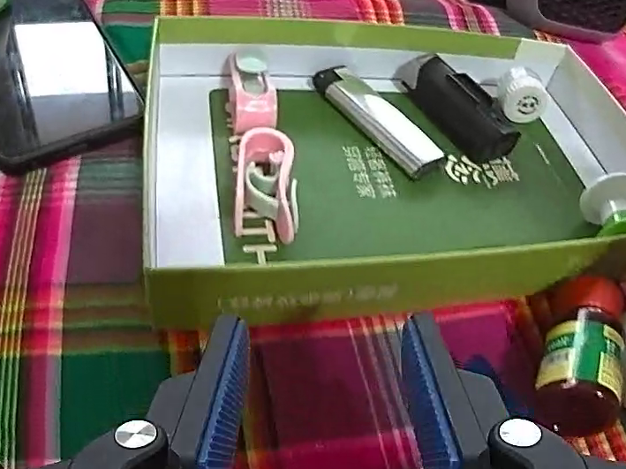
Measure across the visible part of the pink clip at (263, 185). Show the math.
Physical span: about 2.3 cm
Edge pixels: (236, 185), (296, 185)
Apparent span = 296 - 236 = 60 px
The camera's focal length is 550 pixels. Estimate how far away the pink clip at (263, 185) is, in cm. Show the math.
Distance from the camera = focal length * physical span / apparent span = 550 * 2.3 / 60 = 21.1 cm
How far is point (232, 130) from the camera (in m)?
0.243
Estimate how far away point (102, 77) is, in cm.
24.5
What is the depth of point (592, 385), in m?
0.149
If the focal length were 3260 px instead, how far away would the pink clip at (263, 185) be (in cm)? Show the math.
Distance from the camera = focal length * physical span / apparent span = 3260 * 2.3 / 60 = 125.0 cm
